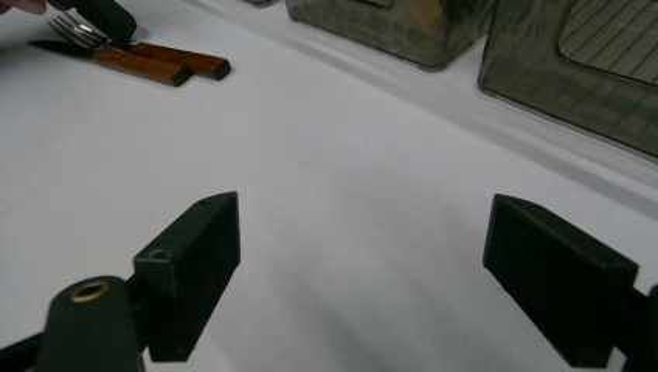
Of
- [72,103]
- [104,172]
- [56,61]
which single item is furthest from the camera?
[56,61]

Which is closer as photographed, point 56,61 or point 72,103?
point 72,103

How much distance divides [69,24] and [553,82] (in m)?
0.397

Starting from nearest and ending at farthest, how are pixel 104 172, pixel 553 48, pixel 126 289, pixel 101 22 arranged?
pixel 126 289
pixel 553 48
pixel 104 172
pixel 101 22

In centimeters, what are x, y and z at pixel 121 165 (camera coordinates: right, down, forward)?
(-12.1, -1.2, 19.6)

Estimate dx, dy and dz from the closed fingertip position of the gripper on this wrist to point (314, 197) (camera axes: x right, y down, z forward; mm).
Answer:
(-16, -1, 48)

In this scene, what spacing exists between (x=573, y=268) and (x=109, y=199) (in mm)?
201

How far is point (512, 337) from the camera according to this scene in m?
0.112

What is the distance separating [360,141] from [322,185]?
0.111 ft

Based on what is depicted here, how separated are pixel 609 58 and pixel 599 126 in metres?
0.065

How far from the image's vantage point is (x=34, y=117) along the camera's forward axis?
24.4 cm

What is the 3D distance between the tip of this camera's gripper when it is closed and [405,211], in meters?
0.044

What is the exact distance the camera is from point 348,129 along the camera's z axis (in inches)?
7.32

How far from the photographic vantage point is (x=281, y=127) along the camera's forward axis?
0.195 m

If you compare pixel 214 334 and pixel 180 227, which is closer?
pixel 180 227

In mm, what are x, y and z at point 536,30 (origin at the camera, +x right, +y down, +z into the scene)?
(93, -70, 149)

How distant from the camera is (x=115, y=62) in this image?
26.2 cm

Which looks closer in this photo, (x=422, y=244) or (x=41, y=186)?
(x=422, y=244)

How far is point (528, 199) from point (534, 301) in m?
0.079

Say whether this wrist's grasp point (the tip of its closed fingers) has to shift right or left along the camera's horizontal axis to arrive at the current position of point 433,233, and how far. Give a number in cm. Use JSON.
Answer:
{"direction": "right", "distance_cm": 3.5}

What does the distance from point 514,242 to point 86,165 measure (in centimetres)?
22.6

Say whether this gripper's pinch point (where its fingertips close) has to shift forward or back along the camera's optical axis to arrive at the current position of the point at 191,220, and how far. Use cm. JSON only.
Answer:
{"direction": "back", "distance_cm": 3.5}

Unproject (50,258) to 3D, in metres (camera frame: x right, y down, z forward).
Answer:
(-0.134, 0.035, 0.161)

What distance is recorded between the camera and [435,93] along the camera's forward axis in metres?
0.195

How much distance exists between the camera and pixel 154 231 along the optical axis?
161mm

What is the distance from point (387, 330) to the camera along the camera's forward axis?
11.8cm

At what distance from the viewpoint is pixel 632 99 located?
13.9 cm
